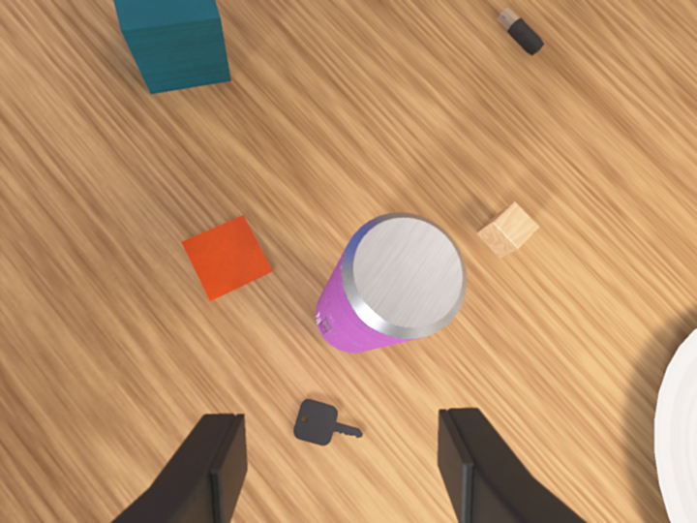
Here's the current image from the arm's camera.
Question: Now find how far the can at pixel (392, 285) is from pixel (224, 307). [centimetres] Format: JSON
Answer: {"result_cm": 15.7}

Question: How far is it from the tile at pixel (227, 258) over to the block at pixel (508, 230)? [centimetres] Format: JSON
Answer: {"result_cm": 20.3}

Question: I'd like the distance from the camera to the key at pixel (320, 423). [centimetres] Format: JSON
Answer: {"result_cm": 26.6}

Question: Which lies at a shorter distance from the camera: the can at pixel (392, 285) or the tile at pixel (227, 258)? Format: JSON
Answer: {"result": "can"}

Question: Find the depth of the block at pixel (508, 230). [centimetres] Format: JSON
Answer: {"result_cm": 29.8}

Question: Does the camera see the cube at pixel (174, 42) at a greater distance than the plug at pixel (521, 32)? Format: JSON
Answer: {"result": false}

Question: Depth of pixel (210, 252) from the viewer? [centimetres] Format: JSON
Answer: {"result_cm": 28.4}

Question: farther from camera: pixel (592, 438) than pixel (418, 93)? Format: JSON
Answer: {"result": false}

